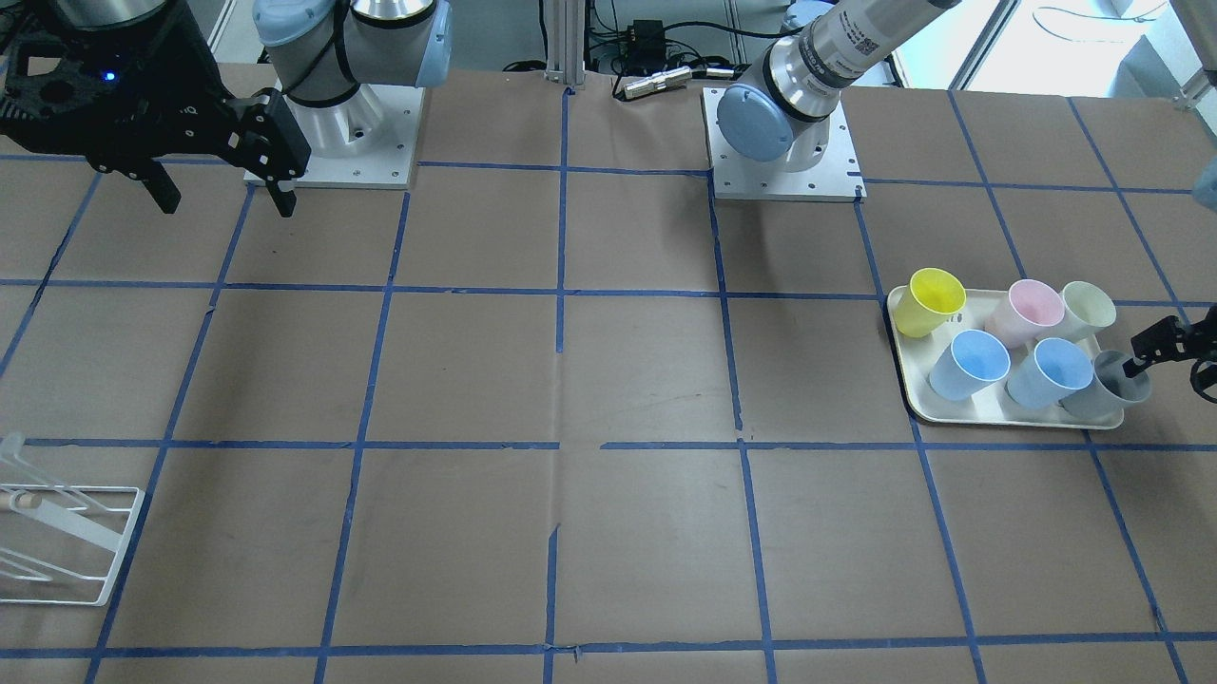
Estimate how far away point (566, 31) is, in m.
1.107
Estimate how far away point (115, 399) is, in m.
0.858
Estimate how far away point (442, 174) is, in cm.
107.9
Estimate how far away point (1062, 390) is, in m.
0.857
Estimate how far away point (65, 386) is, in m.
0.862
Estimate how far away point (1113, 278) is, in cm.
103.3
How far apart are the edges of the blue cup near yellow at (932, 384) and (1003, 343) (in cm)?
10.2
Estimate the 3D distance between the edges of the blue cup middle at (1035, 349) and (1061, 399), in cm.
7.2
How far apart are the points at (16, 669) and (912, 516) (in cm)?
101.5
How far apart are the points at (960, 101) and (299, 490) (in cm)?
126.8
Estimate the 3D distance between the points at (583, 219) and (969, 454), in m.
0.638
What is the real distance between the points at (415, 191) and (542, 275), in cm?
25.7
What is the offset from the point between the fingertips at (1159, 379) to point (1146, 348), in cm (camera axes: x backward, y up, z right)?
5.6, 4.1, -6.3
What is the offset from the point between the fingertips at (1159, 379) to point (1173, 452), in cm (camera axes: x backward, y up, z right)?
-3.1, -10.0, 4.5
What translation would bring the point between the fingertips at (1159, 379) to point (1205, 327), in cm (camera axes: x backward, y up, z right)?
9.4, 6.5, -2.5
